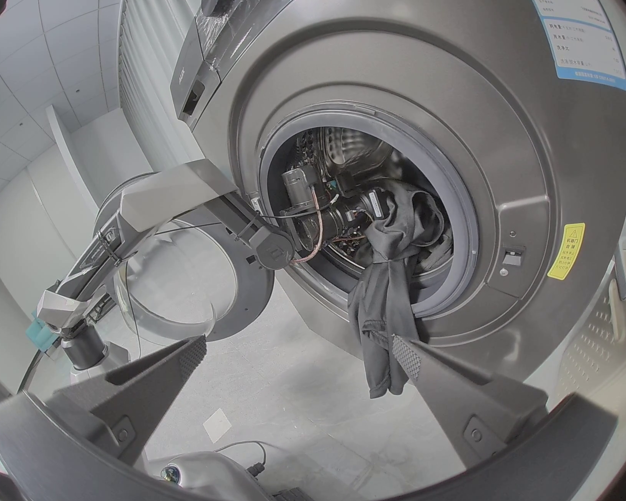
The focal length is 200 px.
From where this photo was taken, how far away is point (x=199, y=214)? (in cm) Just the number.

33.1

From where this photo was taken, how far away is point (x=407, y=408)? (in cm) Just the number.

39.7

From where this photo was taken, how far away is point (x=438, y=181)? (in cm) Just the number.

14.1

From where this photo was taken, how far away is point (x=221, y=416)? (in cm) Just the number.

51.3

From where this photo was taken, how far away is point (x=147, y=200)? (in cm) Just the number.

19.2

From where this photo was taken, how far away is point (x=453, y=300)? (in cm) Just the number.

20.4

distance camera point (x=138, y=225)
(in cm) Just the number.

19.8

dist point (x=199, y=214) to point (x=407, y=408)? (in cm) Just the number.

64.8

